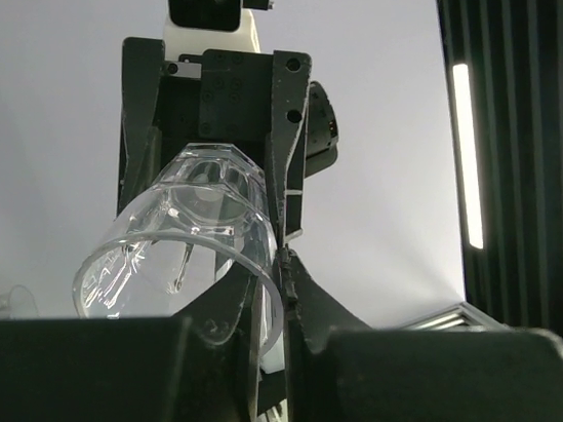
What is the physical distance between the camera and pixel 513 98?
222.7 cm

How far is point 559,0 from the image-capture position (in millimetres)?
1781

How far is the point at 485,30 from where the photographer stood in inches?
84.72

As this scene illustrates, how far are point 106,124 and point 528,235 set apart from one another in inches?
111.26

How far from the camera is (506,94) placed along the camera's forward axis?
2284mm

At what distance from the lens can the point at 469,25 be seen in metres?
2.273

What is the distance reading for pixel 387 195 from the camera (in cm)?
85.0

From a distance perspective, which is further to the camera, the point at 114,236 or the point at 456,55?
the point at 456,55

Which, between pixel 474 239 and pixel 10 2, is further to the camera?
pixel 474 239

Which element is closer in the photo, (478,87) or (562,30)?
(562,30)

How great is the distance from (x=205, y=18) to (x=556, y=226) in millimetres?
2805

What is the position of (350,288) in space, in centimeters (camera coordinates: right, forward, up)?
(15.0, 87.9, -16.8)

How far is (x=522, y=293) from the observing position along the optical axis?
300.9 centimetres

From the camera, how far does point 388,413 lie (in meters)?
0.034

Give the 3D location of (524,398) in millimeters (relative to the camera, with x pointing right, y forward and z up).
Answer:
(19, 31, -14)

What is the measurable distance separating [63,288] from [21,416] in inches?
32.28

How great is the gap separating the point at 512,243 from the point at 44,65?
3078 millimetres
